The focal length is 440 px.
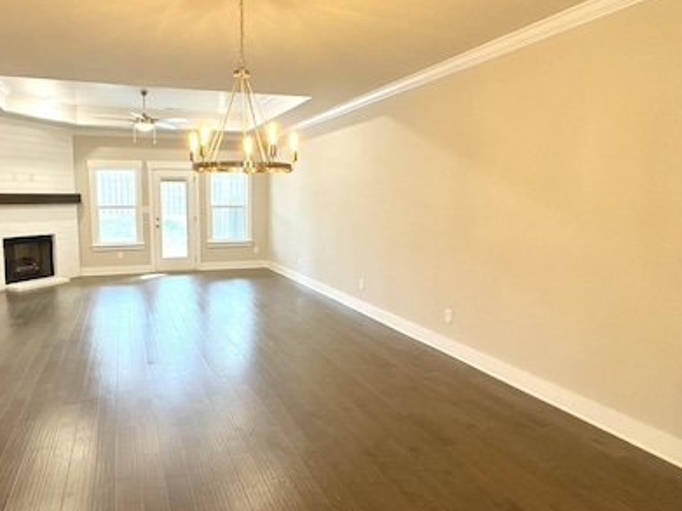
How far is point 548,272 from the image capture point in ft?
11.6

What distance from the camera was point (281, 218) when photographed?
8.16 m

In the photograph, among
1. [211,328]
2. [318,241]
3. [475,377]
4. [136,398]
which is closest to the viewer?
[136,398]

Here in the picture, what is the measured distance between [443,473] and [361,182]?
12.6 ft

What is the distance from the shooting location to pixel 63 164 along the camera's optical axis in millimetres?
6896

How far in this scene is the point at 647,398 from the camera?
9.82 ft

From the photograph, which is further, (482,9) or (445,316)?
(445,316)

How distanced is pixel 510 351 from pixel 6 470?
11.7ft

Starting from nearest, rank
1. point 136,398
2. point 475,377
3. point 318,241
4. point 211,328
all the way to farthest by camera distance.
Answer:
1. point 136,398
2. point 475,377
3. point 211,328
4. point 318,241

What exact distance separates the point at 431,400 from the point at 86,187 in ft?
22.5

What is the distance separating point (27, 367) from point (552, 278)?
4.21 m

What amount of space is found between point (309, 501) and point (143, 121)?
529cm

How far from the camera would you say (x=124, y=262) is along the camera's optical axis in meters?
7.75

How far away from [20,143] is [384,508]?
719 cm

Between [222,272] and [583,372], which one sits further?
[222,272]

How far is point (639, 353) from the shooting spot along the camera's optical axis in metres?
3.03

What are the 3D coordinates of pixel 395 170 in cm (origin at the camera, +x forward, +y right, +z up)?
(508, 52, 94)

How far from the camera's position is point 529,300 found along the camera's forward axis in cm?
368

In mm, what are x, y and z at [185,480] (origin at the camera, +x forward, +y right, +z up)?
(2186, -822, -1174)

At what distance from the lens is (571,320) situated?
3400 mm

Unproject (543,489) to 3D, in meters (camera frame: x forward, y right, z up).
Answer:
(2.47, 0.97, -1.18)

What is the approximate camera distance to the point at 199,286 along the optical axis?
6.83 m

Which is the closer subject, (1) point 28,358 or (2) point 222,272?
(1) point 28,358
